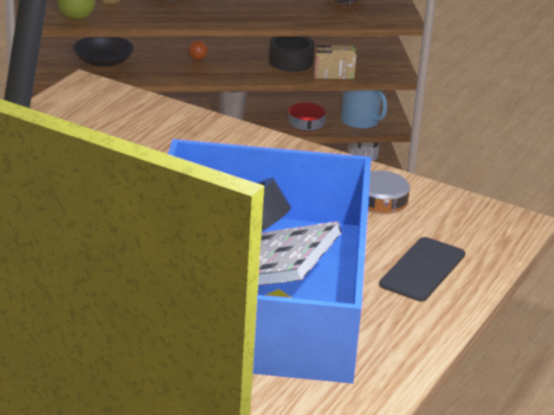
Q1. Give me the range from the camera to the phone @ <421, 269>. I need it in m.
A1. 2.15

Q2. please estimate depth for pixel <343, 251>
I need it in m.
A2. 2.19

Q3. Depth of the can @ <387, 192> from the viewer (m)?
A3. 2.28

Q4. What's the difference between how far pixel <378, 170> is and how far pixel <6, 216> is from the camera (m)?
A4. 0.96

